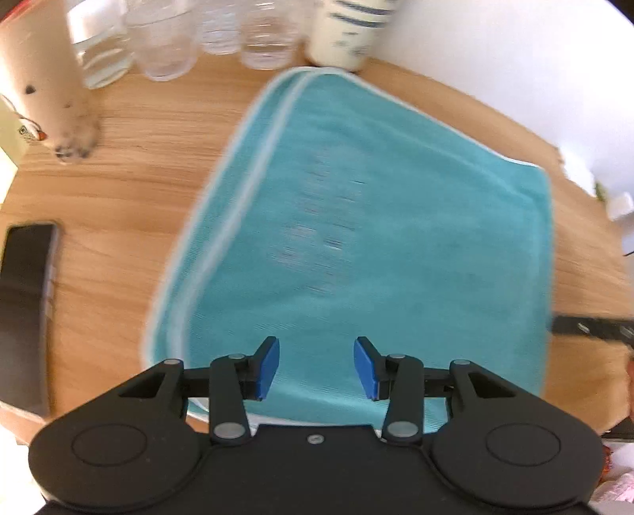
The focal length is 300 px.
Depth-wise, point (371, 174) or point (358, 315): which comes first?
point (358, 315)
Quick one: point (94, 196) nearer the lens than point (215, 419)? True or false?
false
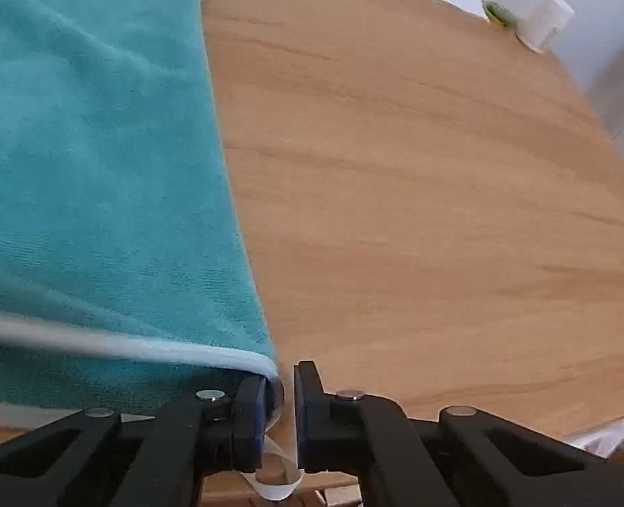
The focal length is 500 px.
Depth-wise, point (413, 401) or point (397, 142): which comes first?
point (413, 401)
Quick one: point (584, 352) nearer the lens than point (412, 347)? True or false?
false
